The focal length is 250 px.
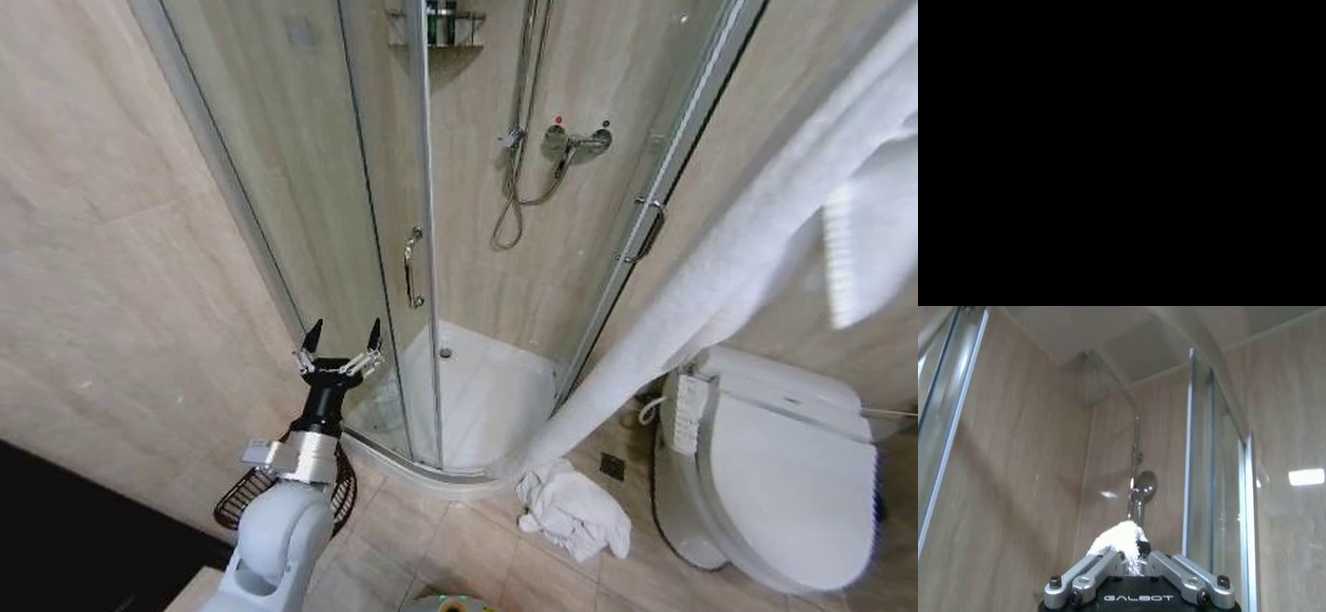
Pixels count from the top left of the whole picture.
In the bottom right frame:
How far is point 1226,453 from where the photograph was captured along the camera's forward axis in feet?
2.544

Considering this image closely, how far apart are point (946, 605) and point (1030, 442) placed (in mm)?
559

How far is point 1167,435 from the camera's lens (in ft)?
3.836

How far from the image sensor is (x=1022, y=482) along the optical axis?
3.615ft

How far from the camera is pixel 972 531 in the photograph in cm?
93.8

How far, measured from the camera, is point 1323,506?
0.761 metres

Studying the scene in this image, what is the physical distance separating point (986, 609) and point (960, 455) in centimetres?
45.7

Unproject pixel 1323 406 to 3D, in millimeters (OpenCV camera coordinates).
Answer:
(664, -129, 834)

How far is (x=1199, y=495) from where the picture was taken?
0.580 m

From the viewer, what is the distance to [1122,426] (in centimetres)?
132.4

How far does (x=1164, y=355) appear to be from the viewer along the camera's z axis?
115.7 centimetres

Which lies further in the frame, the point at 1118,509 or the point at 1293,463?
the point at 1118,509

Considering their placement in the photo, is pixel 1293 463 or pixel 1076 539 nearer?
pixel 1293 463

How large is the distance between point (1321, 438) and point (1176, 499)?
1.661ft

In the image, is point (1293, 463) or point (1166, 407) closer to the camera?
point (1293, 463)

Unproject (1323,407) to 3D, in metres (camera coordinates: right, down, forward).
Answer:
(0.661, -0.127, 0.833)

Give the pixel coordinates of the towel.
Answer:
[1117,540]

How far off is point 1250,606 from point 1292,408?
0.526 metres
